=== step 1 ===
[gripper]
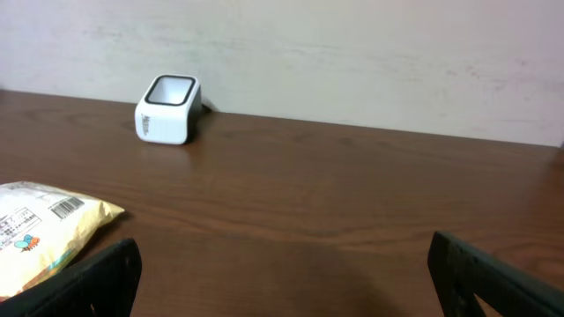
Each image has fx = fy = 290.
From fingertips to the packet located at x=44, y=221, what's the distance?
About 0.271 metres.
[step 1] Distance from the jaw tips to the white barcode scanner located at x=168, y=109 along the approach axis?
About 0.367 metres.
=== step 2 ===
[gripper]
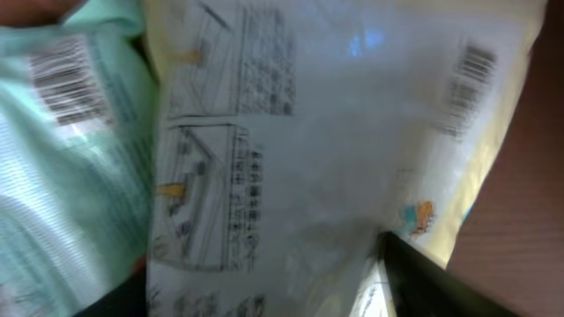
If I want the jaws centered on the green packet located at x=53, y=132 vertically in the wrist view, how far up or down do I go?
0.043 metres up.
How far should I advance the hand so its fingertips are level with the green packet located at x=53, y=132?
About 0.006 metres.
